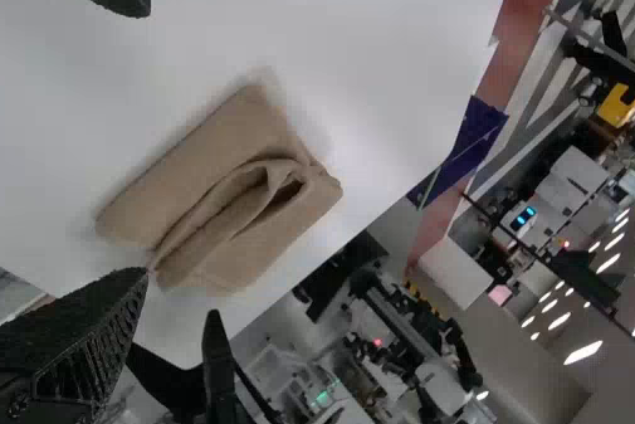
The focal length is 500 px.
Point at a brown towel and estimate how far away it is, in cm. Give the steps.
Pixel: (219, 208)
Endpoints: (154, 265), (299, 140)
Apparent span = √((299 − 154)² + (265 − 140)²) = 191 px
Actual span ≈ 18.2 cm
Distance = focal length × actual span ÷ apparent span = 500 × 18.2 ÷ 191 = 47.6 cm
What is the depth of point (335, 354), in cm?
618.1
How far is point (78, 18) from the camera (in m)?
0.263
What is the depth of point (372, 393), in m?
6.833
